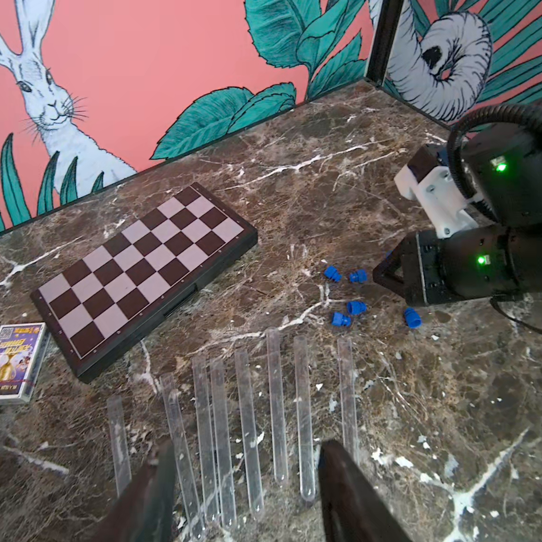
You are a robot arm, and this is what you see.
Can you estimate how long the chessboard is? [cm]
approx. 27.9 centimetres
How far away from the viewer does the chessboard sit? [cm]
approx. 39.8 centimetres
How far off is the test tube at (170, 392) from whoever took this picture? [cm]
approx. 35.9 centimetres
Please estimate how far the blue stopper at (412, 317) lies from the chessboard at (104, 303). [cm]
approx. 37.6 centimetres
